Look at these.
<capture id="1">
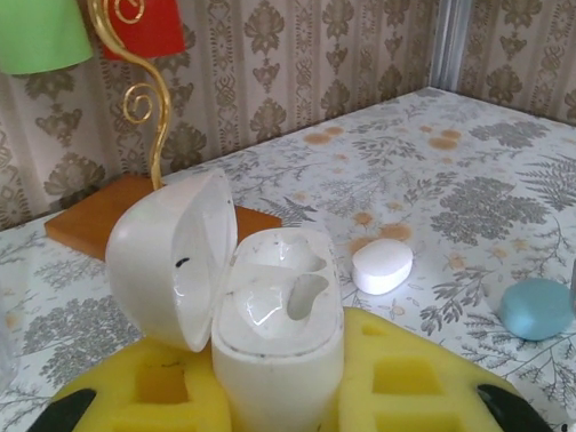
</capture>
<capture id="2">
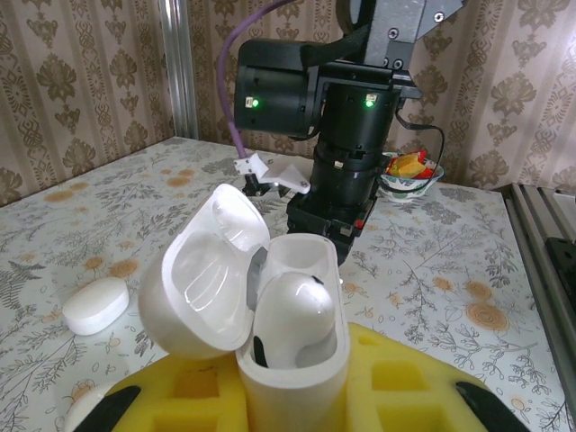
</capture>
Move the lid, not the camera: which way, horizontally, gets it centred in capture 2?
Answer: right
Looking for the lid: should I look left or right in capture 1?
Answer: left
